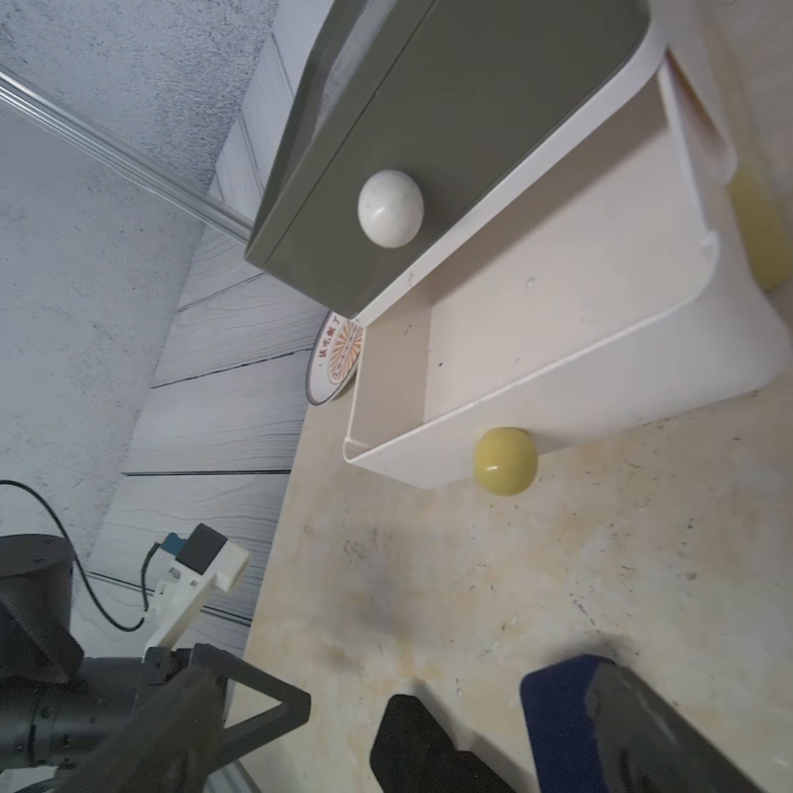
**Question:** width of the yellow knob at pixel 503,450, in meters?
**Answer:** ~0.03 meters

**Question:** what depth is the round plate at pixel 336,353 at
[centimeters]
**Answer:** ~68 centimeters

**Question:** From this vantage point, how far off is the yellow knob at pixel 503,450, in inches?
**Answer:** ~7 inches

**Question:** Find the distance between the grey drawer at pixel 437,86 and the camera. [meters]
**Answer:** ~0.17 meters

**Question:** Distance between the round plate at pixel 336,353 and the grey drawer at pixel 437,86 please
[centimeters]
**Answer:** ~53 centimeters

